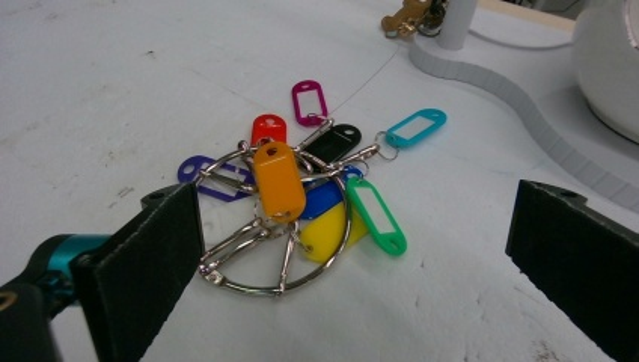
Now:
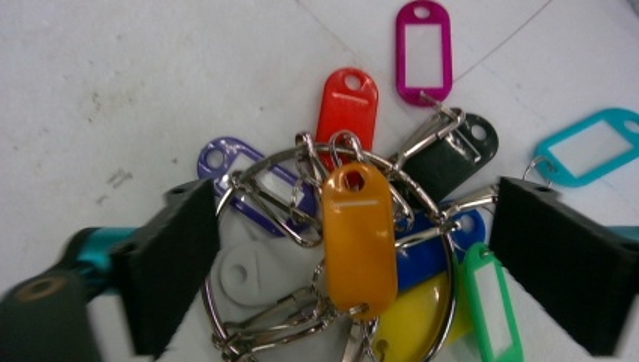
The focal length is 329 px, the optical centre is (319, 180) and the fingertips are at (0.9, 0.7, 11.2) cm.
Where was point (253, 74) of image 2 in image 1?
[210, 128]
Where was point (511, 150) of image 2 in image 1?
[371, 137]
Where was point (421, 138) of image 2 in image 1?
[312, 135]
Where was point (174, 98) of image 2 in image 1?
[161, 147]
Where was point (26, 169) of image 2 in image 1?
[61, 197]
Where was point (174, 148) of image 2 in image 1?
[162, 170]
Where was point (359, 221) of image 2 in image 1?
[276, 168]
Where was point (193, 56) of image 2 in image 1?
[173, 126]
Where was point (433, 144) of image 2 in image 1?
[320, 137]
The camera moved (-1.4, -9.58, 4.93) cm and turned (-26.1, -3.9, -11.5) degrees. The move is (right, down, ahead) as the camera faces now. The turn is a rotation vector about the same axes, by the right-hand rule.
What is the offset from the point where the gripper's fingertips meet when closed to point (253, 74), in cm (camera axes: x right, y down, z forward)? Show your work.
Match in image 1: (210, 128)
Lens distortion: small
Without the rotation = (210, 128) rotated by (26.1, 3.9, 11.5) degrees = (246, -72)
Shift in y = -72 - 74 = -146 px
Pixels from centre = -72 - 180 = -252 px
Depth = (focal length × move down - pixels from centre × move ahead) / shift = (329 × (-9.58) - (-252) × 4.93) / (-146) = (-3151.82 - (-1242.36)) / (-146) = -1909.46 / (-146) = 13.1 cm
Right of the camera = (x - centre x) × depth / focal length = (253 - 319) × 13.1 / 329 = -2.6 cm
Down from the camera = (y - centre y) × depth / focal length = (74 - 180) × 13.1 / 329 = -4.2 cm
Offset = (right, down, depth) - fingertips = (-2.6, -4.2, 13.1) - (0.9, 0.7, 11.2) = (-3.5, -4.9, 1.9) cm
Is that point where the fingertips would close? no
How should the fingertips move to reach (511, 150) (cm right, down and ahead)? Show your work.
Match in image 1: (371, 137)
Lens distortion: small
Without the rotation = (371, 137) rotated by (26.1, 3.9, 11.5) degrees = (432, -22)
Shift in y = -22 - 150 = -172 px
Pixels from centre = -22 - 180 = -202 px
Depth = (focal length × move down - pixels from centre × move ahead) / shift = (329 × (-9.58) - (-202) × 4.93) / (-172) = (-3151.82 - (-995.86)) / (-172) = -2155.96 / (-172) = 12.5 cm
Right of the camera = (x - centre x) × depth / focal length = (511 - 319) × 12.5 / 329 = 7.3 cm
Down from the camera = (y - centre y) × depth / focal length = (150 - 180) × 12.5 / 329 = -1.1 cm
Offset = (right, down, depth) - fingertips = (7.3, -1.1, 12.5) - (0.9, 0.7, 11.2) = (6.4, -1.8, 1.3) cm
Is that point where the fingertips would close? no
